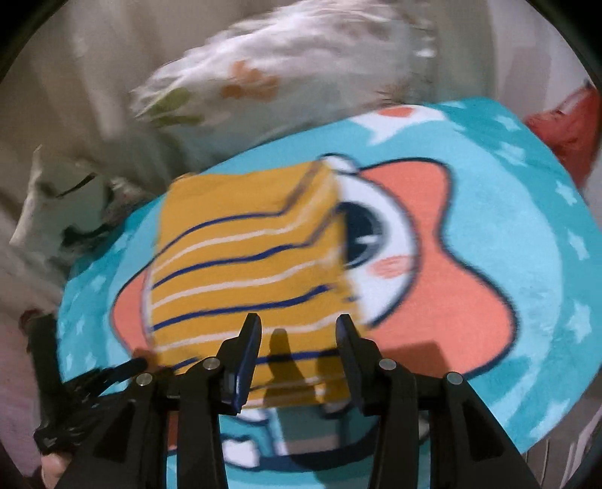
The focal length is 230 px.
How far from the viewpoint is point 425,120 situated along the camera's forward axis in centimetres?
26.1

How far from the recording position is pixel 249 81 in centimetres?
23.8

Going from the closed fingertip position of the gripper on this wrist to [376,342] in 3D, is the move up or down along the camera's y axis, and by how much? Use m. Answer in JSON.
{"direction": "down", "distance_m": 0.031}

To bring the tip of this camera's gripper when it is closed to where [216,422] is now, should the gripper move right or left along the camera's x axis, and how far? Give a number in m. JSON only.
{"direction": "left", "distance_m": 0.026}

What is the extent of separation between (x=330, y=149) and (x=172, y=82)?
0.257m

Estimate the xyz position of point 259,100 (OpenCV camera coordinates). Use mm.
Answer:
(-54, -224, 269)

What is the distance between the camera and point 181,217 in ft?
0.743

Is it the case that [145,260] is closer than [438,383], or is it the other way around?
[438,383]

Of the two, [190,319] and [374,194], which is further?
[374,194]

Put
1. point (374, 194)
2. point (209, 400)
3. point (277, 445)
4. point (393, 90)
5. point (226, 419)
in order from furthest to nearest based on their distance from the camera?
1. point (393, 90)
2. point (374, 194)
3. point (226, 419)
4. point (277, 445)
5. point (209, 400)

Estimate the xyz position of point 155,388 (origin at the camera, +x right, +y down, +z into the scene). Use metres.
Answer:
(-0.051, 0.046, 0.062)

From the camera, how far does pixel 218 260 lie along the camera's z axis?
0.615 ft

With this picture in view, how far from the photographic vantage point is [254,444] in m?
0.156

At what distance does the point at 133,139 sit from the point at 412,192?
0.459 meters

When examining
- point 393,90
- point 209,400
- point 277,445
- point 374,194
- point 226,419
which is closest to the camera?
point 209,400

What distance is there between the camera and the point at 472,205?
19.0 centimetres

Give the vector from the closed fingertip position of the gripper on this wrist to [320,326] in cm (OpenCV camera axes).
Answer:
(1.3, 0.5, 1.0)

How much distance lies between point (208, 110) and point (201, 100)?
0.064 feet

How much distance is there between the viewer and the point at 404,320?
17.2cm

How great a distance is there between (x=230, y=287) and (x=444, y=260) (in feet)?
0.618

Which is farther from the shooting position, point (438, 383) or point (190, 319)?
point (190, 319)

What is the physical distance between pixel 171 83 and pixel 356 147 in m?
0.285

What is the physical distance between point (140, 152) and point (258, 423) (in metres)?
0.474

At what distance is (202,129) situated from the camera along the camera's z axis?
299 mm

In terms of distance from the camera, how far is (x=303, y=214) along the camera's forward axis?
19.8cm

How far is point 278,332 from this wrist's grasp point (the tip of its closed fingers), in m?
0.026

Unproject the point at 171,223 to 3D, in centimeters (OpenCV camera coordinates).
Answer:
(-14.5, -4.1, 23.6)
